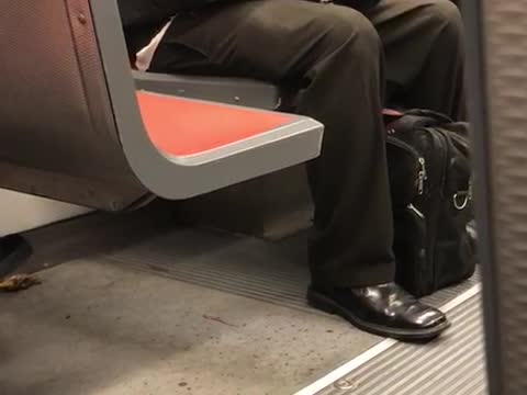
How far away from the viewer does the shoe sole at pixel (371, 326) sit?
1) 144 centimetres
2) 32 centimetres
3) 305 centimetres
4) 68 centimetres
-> 3
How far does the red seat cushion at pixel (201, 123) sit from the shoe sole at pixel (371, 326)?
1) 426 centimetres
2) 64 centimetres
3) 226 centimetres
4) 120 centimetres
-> 2
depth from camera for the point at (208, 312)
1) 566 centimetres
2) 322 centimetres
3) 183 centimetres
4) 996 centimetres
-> 2
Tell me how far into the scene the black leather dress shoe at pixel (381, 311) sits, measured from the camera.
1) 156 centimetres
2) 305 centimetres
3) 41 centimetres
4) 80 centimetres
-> 2
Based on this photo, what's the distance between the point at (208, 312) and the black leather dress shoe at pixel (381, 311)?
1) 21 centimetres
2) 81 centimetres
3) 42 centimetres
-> 3
